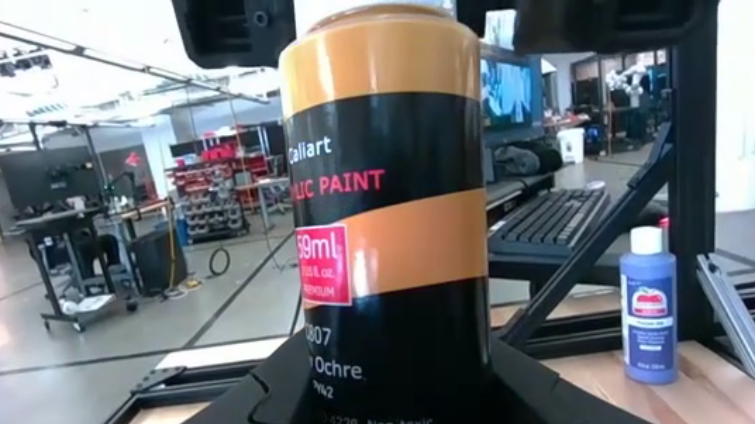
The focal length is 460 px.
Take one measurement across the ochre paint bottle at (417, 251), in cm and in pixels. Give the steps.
Real size ~ 3.1 cm
Edges: (299, 257), (485, 249)
Size in the image = sqrt((485 - 299)**2 + (257 - 249)**2) = 186 px
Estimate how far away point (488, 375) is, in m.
0.08
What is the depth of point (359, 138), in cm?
6.9
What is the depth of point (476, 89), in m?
0.07
